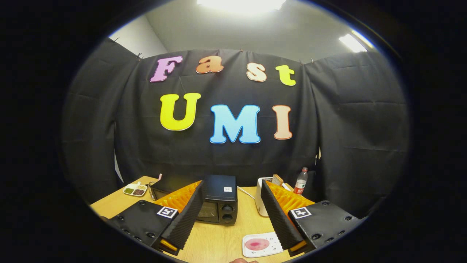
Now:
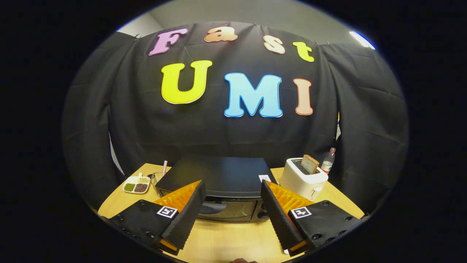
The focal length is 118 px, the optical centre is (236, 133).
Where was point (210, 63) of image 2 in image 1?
[199, 95]
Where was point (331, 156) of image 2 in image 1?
[303, 175]
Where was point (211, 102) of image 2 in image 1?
[199, 130]
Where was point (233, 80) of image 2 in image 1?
[218, 111]
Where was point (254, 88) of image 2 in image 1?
[235, 118]
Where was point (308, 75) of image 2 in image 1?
[287, 100]
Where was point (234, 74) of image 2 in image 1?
[218, 106]
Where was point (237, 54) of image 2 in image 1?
[222, 85]
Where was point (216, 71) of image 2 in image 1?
[205, 102]
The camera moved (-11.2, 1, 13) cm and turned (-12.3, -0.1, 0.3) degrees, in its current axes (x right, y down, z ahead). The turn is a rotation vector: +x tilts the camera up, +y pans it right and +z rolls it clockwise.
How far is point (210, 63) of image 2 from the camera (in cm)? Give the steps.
Match in image 1: (199, 95)
Lens distortion: too large to triangulate
Estimated depth ≈ 57.2 cm
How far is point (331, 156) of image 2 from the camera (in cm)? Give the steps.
Match in image 1: (303, 175)
Lens distortion: too large to triangulate
Estimated depth ≈ 46.1 cm
